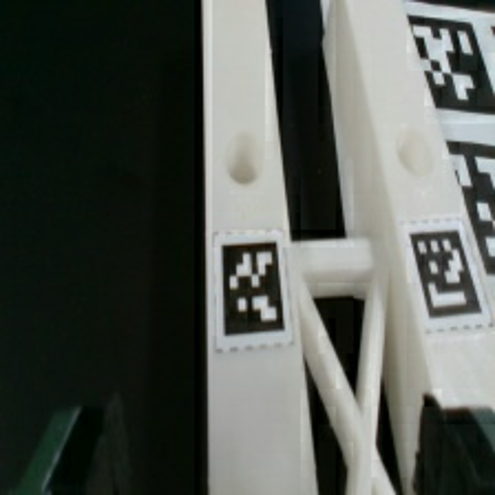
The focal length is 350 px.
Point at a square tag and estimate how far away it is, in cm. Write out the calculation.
Location: (250, 290)
Edges: (215, 291), (286, 291)
Apparent span = 286 - 215 = 71 px
Real span: about 2.3 cm
Distance from the camera = focal length * real span / apparent span = 350 * 2.3 / 71 = 11.3 cm
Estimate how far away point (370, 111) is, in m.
0.146
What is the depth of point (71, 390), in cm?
13.2
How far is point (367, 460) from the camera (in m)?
0.106
